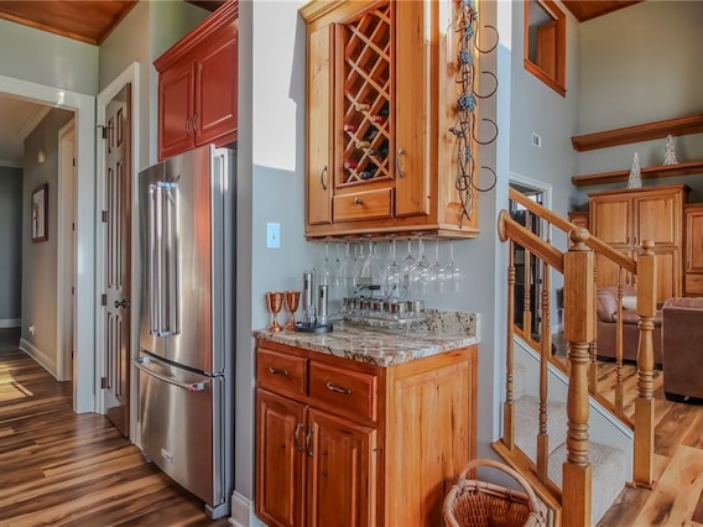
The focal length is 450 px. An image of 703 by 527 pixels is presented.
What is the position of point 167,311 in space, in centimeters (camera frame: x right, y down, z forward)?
(-95, 25, 235)

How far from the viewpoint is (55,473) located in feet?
8.48

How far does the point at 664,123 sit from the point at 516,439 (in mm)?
6276

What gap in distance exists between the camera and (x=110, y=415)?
11.4 ft

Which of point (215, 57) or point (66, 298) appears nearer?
point (215, 57)

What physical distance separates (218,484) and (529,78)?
5.71m

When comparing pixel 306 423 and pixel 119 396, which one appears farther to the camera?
pixel 119 396

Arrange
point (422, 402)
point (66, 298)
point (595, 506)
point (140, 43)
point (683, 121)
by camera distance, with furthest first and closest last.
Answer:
point (683, 121)
point (66, 298)
point (140, 43)
point (595, 506)
point (422, 402)

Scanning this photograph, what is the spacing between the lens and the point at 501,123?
6.01 feet

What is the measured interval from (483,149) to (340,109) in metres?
0.69

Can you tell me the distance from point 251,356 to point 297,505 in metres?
0.64

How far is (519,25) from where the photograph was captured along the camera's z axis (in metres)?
2.45

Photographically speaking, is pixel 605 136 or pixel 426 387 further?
pixel 605 136

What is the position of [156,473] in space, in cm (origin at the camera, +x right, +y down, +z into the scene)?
(-111, 119, 259)

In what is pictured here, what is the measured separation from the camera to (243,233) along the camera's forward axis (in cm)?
210

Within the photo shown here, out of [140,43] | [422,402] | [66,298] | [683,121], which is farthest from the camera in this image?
[683,121]

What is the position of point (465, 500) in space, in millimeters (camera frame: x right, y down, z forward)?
(427, 882, 1645)

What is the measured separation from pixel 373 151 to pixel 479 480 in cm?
145

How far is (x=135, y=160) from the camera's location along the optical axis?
3100mm

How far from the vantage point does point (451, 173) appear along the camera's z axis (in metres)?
1.75

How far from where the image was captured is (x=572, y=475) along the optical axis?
1580 millimetres

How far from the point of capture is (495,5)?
1.80 metres

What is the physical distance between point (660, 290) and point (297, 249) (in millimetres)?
5959
